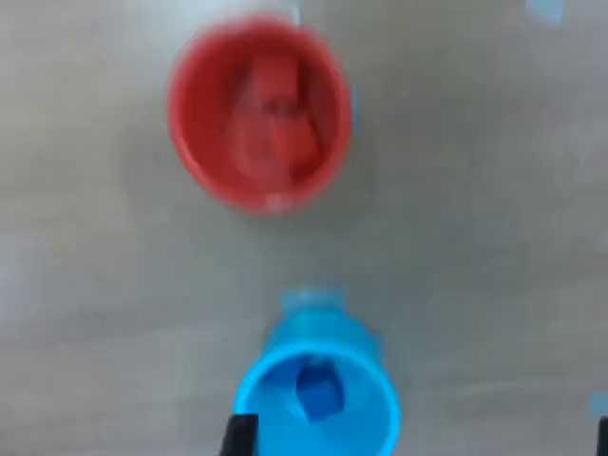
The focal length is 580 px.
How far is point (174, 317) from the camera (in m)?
0.415
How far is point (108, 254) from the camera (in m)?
0.404
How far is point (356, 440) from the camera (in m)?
0.391
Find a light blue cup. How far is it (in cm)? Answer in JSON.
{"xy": [357, 423], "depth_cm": 40.0}
